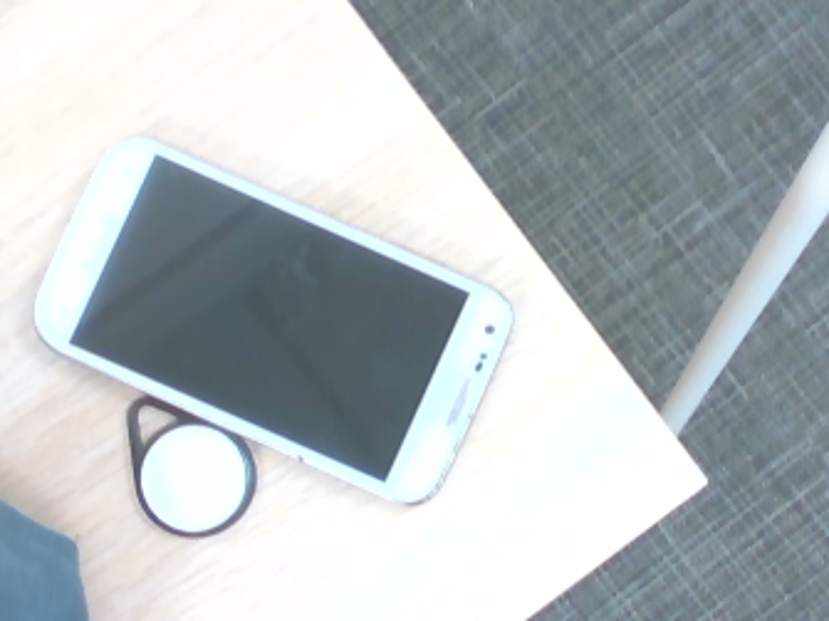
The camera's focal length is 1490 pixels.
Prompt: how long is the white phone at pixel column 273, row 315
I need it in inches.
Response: The estimated length of the white phone at pixel column 273, row 315 is 5.0 inches.

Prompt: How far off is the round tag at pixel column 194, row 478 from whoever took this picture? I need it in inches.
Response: The z-distance from the camera to the round tag at pixel column 194, row 478 is 17.0 inches.

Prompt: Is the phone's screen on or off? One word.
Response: Off

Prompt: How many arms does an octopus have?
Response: An octopus has eight arms.

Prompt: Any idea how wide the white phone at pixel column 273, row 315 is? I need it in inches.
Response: Width-wise, the white phone at pixel column 273, row 315 comes in at 2.6 inches.

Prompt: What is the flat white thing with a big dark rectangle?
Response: A smartphone

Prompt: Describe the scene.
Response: A white smartphone with a dark screen lies on a pale wooden tabletop, next to a round white tag with a dark rim and loop. Gray textured carpet and a light-colored pole are visible beyond the table's edge. A bit of blue fabric shows in the lower left corner.

